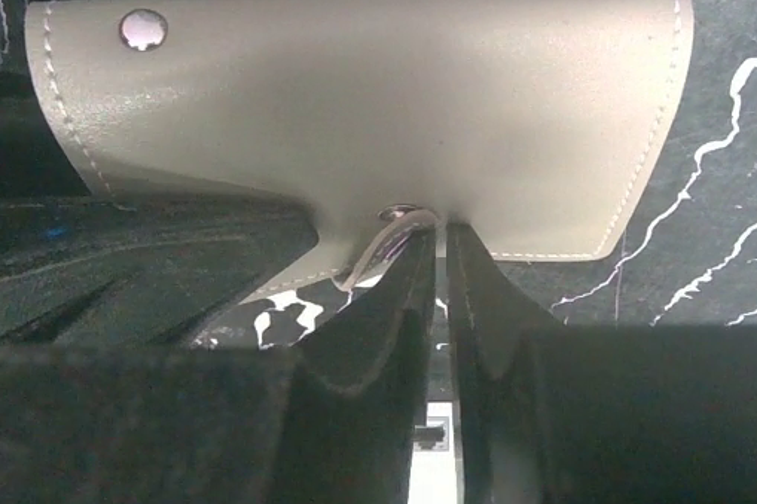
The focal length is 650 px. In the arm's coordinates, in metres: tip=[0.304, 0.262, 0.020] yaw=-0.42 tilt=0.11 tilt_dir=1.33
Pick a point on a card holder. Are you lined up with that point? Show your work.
Card holder: at (381, 107)
Going straight down, the gripper lands at: (439, 240)
Offset right in the image ~ -0.010 m
Offset up in the image ~ 0.047 m
Image right, in the arm's axes = (cos(yaw), sin(yaw)) = (cos(-0.42), sin(-0.42)) = (0.913, -0.408)
Image up, in the arm's axes = (-sin(yaw), cos(yaw)) = (0.408, 0.913)
Move = offset right * image right + offset up * image up = -0.010 * (0.913, -0.408) + 0.047 * (0.408, 0.913) = (0.010, 0.047) m
Target = tip + move = (0.304, 0.262) + (0.010, 0.047) = (0.314, 0.309) m
Length of the move = sqrt(0.010**2 + 0.047**2) = 0.048 m
Lined up (within 0.02 m)? 0.048 >= 0.02, so no
